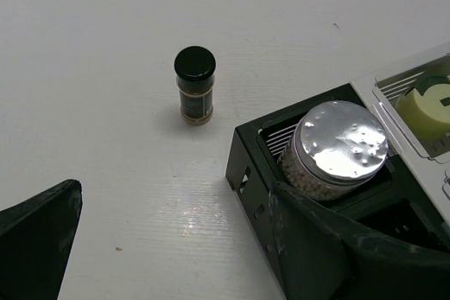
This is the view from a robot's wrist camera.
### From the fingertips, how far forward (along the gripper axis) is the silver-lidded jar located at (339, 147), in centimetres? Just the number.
6

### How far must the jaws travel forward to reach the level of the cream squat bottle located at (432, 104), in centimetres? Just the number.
12

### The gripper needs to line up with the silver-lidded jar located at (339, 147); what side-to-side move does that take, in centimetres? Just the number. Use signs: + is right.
10

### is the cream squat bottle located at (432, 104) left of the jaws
No.

